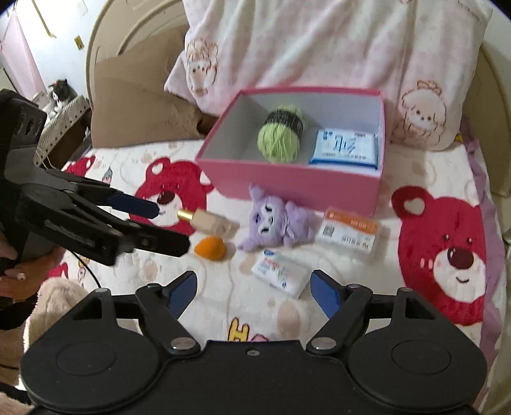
Compared with 30 mm, is the orange sponge at (209, 246) narrower?

No

Based on the image, is the small white packet at (280, 274) less than 20 mm across?

No

